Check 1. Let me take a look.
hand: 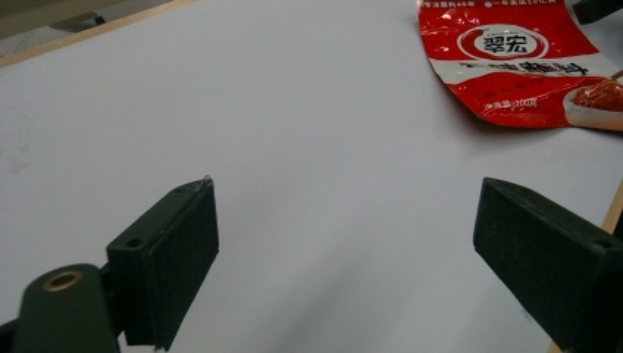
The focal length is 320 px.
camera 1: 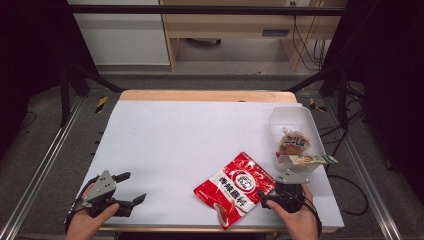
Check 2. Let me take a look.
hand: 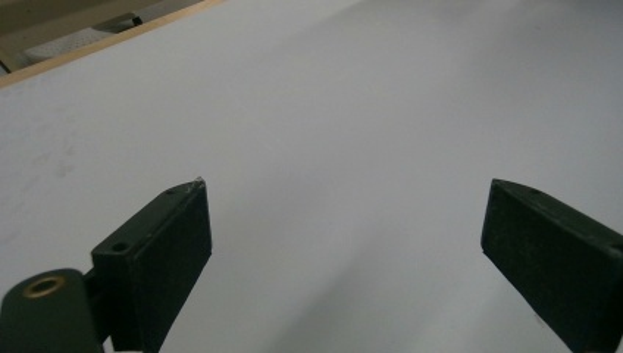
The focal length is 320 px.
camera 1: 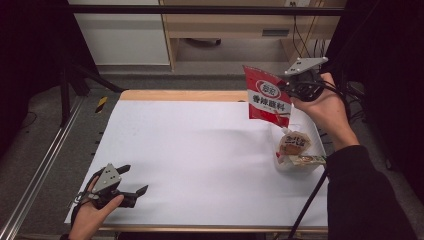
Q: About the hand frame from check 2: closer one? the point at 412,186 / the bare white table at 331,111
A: The point at 412,186 is the nearer one.
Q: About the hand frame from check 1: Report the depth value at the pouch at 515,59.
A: 30.3 centimetres or so.
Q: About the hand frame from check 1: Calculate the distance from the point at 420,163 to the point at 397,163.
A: Somewhere around 1.6 centimetres.
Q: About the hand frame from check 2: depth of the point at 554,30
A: 30.1 centimetres.
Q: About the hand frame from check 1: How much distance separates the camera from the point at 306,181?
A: About 21.5 centimetres from the camera.
